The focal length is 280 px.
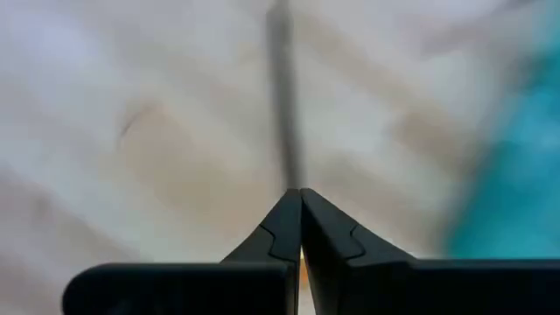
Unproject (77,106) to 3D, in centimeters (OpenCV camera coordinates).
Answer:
(-12.4, -3.1, 17.4)

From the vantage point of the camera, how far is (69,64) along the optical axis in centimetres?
17.3

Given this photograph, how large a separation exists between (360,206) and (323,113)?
0.217 ft

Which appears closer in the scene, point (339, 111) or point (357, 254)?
point (357, 254)

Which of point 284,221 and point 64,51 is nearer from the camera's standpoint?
point 284,221

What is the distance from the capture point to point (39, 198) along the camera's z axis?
175 millimetres

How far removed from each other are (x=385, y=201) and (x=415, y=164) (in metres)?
0.031

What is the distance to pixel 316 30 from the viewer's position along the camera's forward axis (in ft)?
0.595

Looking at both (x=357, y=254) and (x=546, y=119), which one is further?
(x=546, y=119)

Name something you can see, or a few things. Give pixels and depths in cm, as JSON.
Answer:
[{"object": "brush", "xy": [282, 87], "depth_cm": 18.1}]

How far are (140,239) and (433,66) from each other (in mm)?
221

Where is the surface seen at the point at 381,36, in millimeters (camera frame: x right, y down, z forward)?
(67, -78, 184)

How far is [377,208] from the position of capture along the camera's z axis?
18.8 cm

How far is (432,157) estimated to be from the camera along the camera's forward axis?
0.189 m

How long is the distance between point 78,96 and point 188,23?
0.082 meters

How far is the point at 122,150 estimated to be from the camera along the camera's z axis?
177 mm

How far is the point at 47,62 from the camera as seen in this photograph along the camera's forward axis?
0.565 feet

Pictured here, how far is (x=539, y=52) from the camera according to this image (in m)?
0.190
